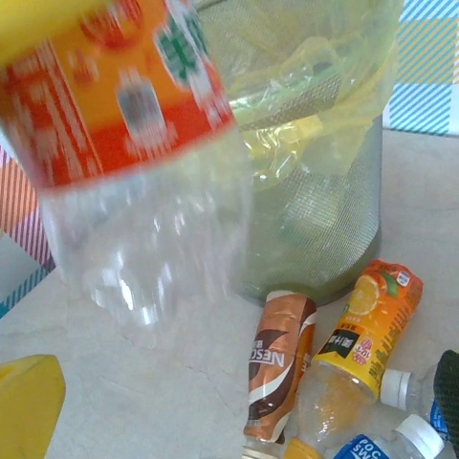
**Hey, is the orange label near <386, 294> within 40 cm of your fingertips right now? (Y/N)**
Y

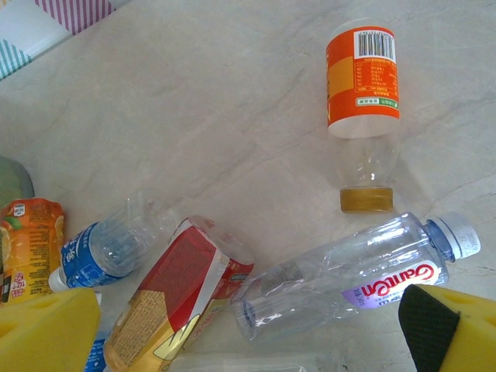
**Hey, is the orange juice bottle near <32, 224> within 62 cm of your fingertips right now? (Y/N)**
Y

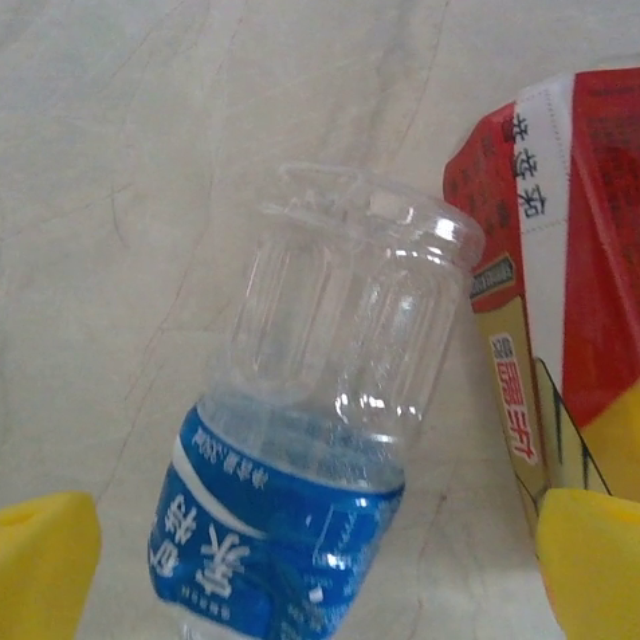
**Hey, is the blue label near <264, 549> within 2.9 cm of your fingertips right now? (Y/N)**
N

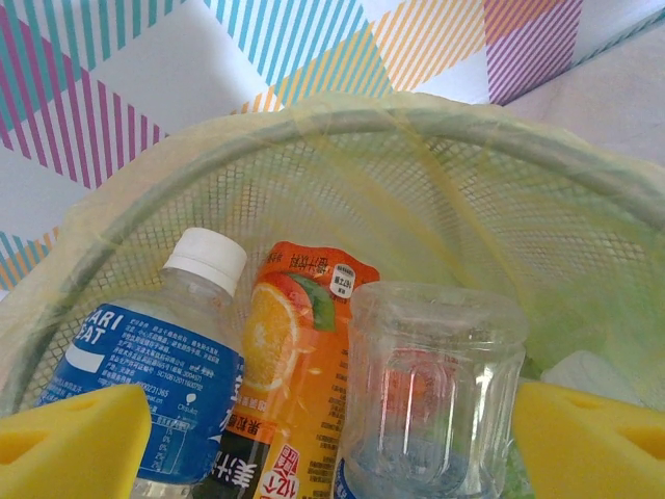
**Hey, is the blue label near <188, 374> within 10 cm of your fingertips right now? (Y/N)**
Y

